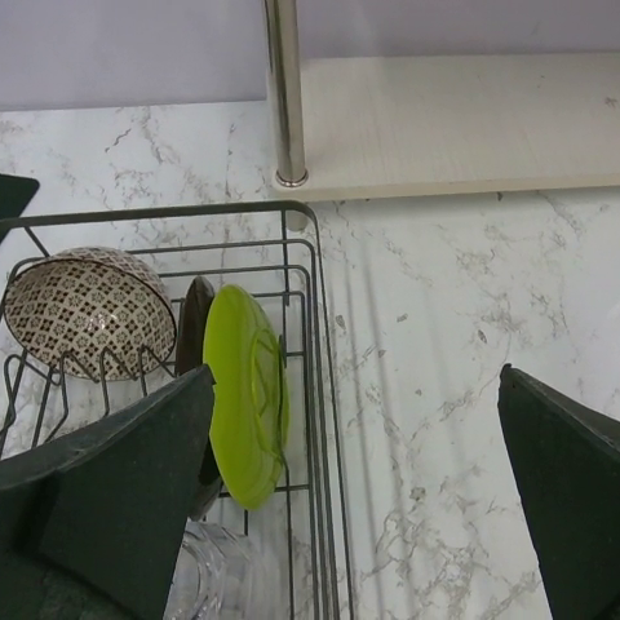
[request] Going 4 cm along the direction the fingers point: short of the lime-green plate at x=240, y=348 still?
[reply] Yep
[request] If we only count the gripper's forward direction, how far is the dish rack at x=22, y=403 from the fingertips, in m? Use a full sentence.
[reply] Along where the gripper points, the separation between its tips and the dish rack at x=22, y=403 is 0.133 m.
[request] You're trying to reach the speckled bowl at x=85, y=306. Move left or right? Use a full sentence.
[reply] Relative to the gripper, the speckled bowl at x=85, y=306 is on the left.
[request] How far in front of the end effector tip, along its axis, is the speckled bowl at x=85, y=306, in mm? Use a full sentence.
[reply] In the gripper's forward direction, the gap from the tips to the speckled bowl at x=85, y=306 measures 184 mm.
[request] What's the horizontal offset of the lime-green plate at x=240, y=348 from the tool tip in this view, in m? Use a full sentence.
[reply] Measured left/right from the fingertips, the lime-green plate at x=240, y=348 sits 0.071 m to the left.
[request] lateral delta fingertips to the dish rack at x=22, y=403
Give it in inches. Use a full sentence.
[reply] The side-to-side move that centers the gripper on the dish rack at x=22, y=403 is 11.0 in to the left.
